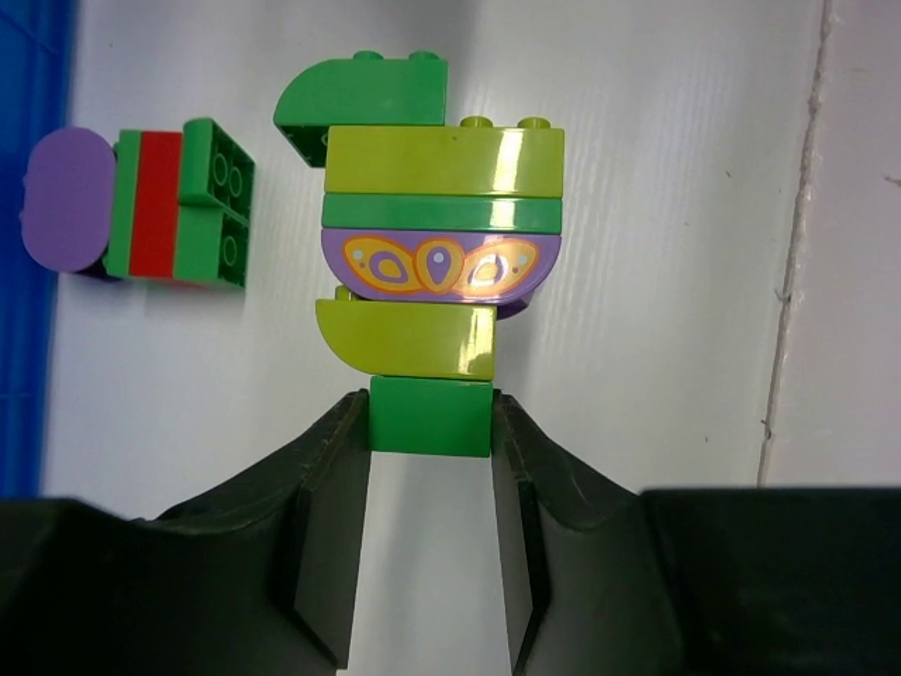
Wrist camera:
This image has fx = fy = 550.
To land on the yellow-green lego at (473, 158), should the green brick at (427, 416) move up or down on screen?
up

Do you think the yellow-green lego at (473, 158) is too wide for the gripper fingers if they open to 30 mm?
no

